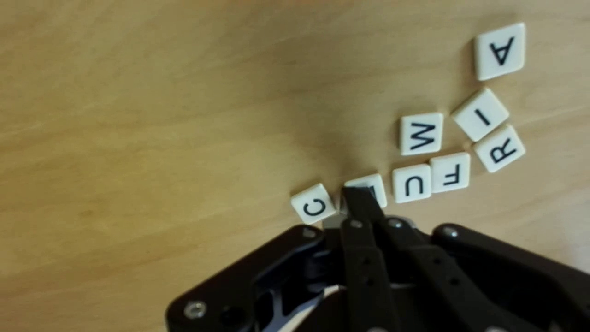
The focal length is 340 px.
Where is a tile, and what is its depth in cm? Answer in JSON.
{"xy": [500, 45], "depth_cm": 13.7}
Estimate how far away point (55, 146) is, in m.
0.157
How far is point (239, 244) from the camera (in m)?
0.189
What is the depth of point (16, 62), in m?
0.138
